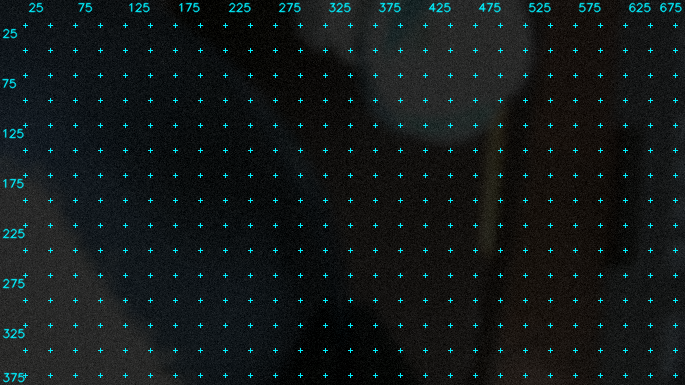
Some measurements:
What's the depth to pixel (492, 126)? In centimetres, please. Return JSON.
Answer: {"estimate_cm": 33.0}
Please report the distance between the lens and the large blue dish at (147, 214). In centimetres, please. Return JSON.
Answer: {"estimate_cm": 13.5}
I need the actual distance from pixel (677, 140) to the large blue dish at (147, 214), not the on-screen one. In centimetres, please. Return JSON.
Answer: {"estimate_cm": 44.4}
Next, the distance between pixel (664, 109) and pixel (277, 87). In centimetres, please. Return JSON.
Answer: {"estimate_cm": 37.1}
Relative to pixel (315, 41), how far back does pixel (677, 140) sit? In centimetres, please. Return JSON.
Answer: {"estimate_cm": 7.1}
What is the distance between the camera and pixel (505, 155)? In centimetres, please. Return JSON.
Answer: {"estimate_cm": 34.0}
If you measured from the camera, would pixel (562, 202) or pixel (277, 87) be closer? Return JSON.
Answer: {"estimate": "pixel (277, 87)"}
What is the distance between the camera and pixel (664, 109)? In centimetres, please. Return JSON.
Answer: {"estimate_cm": 35.0}
